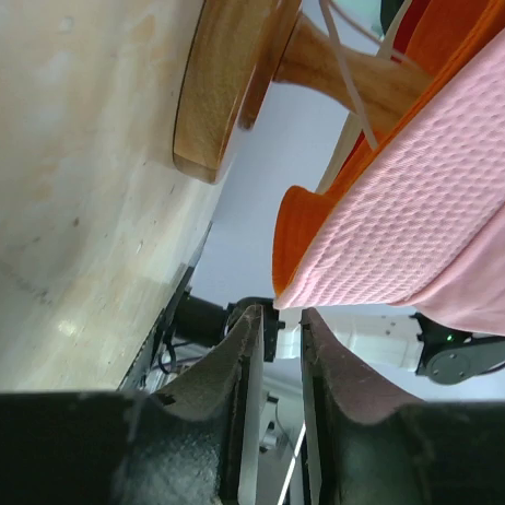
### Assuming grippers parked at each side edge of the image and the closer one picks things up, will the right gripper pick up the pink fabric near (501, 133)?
yes

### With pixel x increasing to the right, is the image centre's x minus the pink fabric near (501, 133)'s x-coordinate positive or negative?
negative

